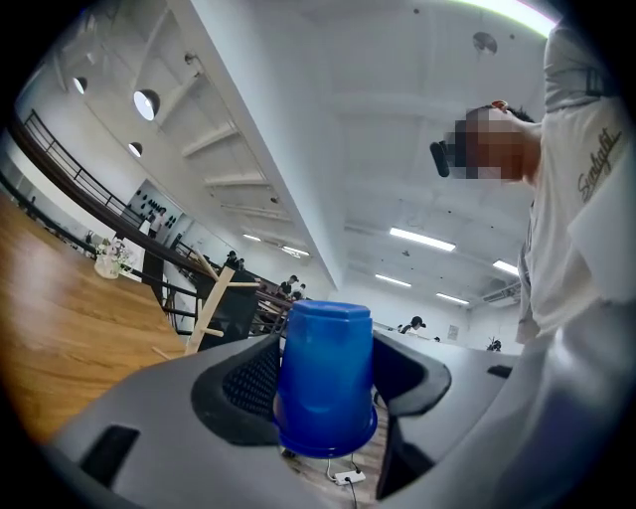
I want the one farther from the camera, the point at (314, 198) or the point at (308, 118). The point at (314, 198)
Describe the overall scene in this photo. A gripper with black pads is around a blue container in a large room with white walls and ceiling lights. A person in a light printed shirt stands close by on the right, and a few other people are in the background. On the left are a brown surface, a rack with pegs and some flowers in a white vase.
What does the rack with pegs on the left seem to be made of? It seems to be made of light-coloured wood.
What is the distance between the camera and the mug tree at (212, 298) (m)? 0.23 m
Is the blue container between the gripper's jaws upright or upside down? It is upside down, with its wide rim at the bottom.
